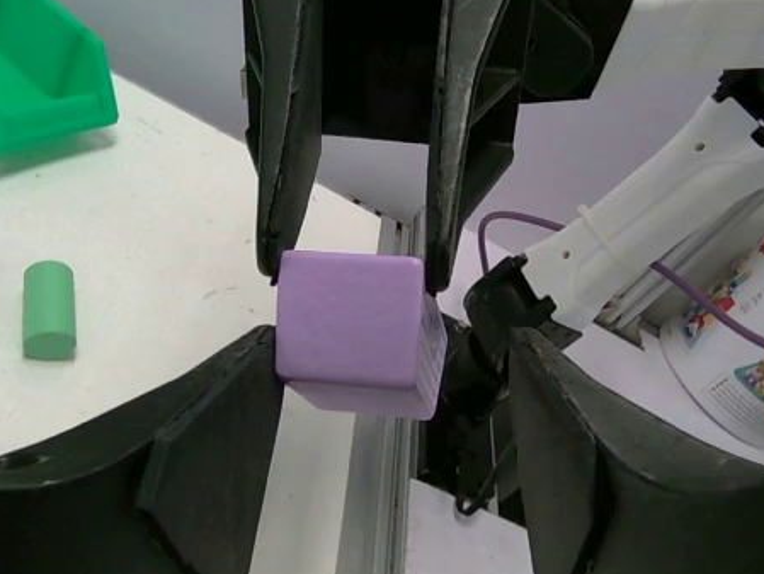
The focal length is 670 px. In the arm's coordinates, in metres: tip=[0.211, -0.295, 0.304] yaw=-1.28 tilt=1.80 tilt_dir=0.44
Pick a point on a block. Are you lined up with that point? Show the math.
Block: at (358, 332)
Going straight down, the gripper lands at: (393, 340)
Error right in the picture: about -0.012 m
Error up in the picture: about -0.012 m
Picture right, in the arm's axes = (cos(yaw), sin(yaw)) = (cos(-1.28), sin(-1.28)) = (0.287, -0.958)
Picture up, in the arm's axes = (-sin(yaw), cos(yaw)) = (0.958, 0.287)
Move = error right * picture right + error up * picture up = -0.012 * (0.287, -0.958) + (-0.012) * (0.958, 0.287) = (-0.015, 0.008) m
New position = tip + move = (0.211, -0.295) + (-0.015, 0.008) = (0.196, -0.287) m
Length of the move = sqrt((-0.015)^2 + 0.008^2) = 0.017 m
Lined up (within 0.02 m)? 0.017 < 0.02, so yes
